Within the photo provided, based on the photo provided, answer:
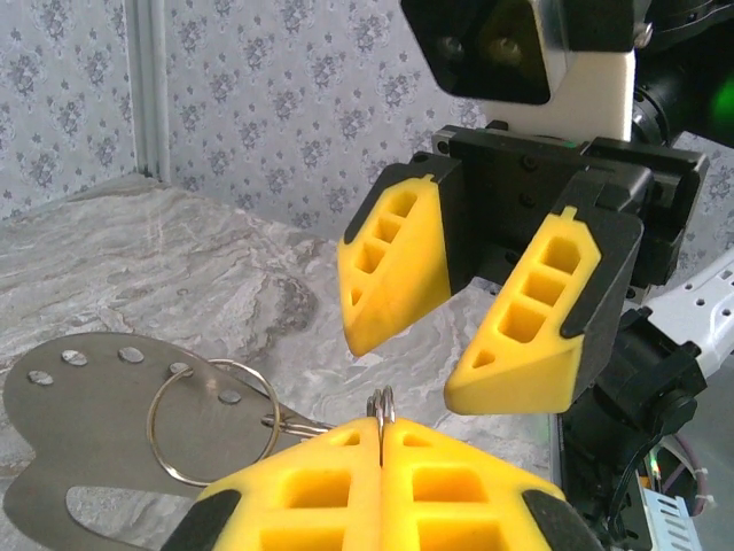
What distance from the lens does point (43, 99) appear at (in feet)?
2.014

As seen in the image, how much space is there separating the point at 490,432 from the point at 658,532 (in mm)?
160

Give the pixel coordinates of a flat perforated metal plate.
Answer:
[69, 431]

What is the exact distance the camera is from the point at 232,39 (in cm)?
69.8

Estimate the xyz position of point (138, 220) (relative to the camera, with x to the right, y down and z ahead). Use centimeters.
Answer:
(-33.8, -8.0, 64.5)

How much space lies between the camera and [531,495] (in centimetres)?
6.2

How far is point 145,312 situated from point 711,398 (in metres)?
0.685

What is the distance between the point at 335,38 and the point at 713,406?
2.298 feet

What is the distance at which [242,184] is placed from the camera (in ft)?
2.668

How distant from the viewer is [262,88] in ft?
2.368

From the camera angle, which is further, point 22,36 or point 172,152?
point 172,152

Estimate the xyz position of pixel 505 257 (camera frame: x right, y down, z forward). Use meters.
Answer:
(0.054, -0.008, 0.183)

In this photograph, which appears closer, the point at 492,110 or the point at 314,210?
the point at 492,110

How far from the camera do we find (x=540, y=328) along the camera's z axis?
11.6cm

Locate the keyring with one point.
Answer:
(383, 404)

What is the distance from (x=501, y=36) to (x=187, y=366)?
13.1 centimetres

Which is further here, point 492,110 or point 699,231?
point 699,231

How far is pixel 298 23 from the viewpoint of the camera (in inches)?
25.94

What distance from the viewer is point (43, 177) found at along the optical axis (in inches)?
25.53
